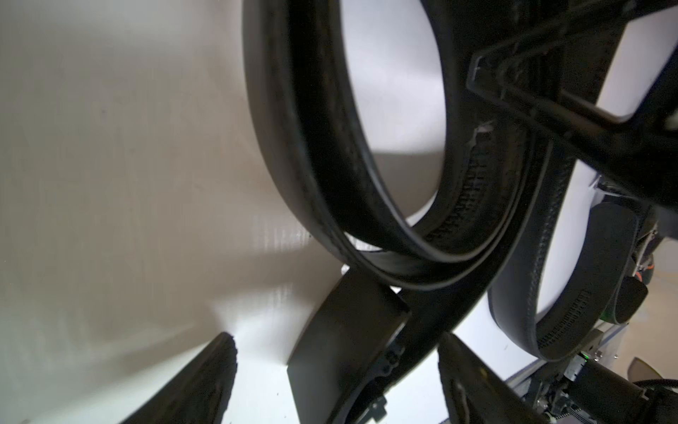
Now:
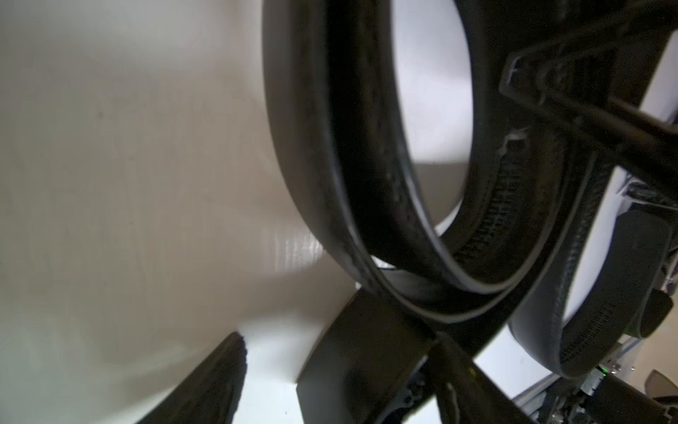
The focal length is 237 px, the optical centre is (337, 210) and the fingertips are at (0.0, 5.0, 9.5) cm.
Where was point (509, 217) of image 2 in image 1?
[477, 202]
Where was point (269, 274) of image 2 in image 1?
[259, 259]
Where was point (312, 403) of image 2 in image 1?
[302, 381]
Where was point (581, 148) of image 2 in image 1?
[539, 137]
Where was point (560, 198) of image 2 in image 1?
[522, 183]
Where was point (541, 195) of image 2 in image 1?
[505, 181]
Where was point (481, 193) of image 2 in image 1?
[454, 182]
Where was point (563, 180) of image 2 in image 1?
[525, 166]
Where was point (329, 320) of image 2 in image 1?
[318, 302]
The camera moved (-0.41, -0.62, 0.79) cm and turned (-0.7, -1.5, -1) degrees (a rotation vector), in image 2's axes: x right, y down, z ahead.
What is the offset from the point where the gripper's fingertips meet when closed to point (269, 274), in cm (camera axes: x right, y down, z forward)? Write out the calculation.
Match in image 1: (259, 259)
Lens distortion: small
Without the rotation = (259, 259) rotated by (0.7, 1.5, 1) degrees = (265, 254)
Shift in y = 254 - 274 = -20 px
Pixels from centre = 254 - 210 = 44 px
Depth = (focal length · move down - pixels from centre · move ahead) / shift = (237 · (-0.62) - 44 · 0.79) / (-20) = (-146.94 - 34.76) / (-20) = -181.7 / (-20) = 9.1 cm
Right of the camera ≈ -2.6 cm
Down from the camera ≈ 2.3 cm
From the fingertips = (right, down, depth) - fingertips = (-2.6, 2.3, 9.1) - (0.0, 5.0, 9.5) = (-2.6, -2.7, -0.4) cm
Would closing now pinch that exact spot? no
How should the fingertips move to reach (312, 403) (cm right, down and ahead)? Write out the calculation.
Match in image 1: (302, 381)
Lens distortion: small
Without the rotation = (302, 381) rotated by (0.7, 1.5, 1) degrees = (306, 375)
Shift in y = 375 - 403 = -28 px
Pixels from centre = 375 - 210 = 165 px
Depth = (focal length · move down - pixels from centre · move ahead) / shift = (237 · (-0.62) - 165 · 0.79) / (-28) = (-146.94 - 130.35) / (-28) = -277.29 / (-28) = 9.9 cm
Right of the camera ≈ -1.1 cm
Down from the camera ≈ 7.5 cm
From the fingertips = (right, down, depth) - fingertips = (-1.1, 7.5, 9.9) - (0.0, 5.0, 9.5) = (-1.1, 2.5, 0.4) cm
Would closing now pinch that exact spot? no
